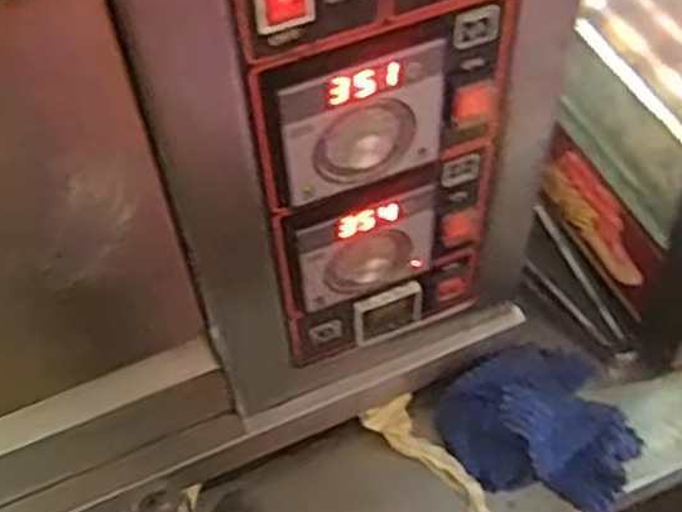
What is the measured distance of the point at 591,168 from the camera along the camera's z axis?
2.537 ft

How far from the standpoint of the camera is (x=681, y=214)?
678mm

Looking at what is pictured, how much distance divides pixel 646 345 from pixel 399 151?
388 mm

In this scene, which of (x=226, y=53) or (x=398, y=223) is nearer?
(x=226, y=53)

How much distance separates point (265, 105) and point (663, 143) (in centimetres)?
35.1

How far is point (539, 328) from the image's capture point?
792 mm

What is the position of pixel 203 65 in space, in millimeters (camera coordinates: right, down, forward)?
(-64, -89, 423)

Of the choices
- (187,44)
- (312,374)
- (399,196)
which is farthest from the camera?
(312,374)

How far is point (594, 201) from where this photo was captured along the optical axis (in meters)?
0.787

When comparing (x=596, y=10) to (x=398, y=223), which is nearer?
(x=398, y=223)

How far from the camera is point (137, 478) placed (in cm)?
75.3

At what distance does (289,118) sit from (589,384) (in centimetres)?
45.0

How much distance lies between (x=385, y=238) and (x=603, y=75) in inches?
10.06

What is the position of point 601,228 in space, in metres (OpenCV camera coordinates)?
(0.228, -0.024, 0.790)

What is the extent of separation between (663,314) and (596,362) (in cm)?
7.7

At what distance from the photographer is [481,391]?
73.8 centimetres

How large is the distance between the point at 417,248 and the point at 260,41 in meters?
0.218

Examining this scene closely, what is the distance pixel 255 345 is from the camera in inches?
24.71

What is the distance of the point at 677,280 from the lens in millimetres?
704

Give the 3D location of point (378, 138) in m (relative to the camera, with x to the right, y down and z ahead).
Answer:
(0.020, -0.064, 0.492)

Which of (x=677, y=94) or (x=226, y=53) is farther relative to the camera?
(x=677, y=94)

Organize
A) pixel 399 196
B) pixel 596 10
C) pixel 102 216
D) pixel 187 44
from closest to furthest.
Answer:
pixel 187 44 → pixel 102 216 → pixel 399 196 → pixel 596 10

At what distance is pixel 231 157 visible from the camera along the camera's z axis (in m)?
0.475
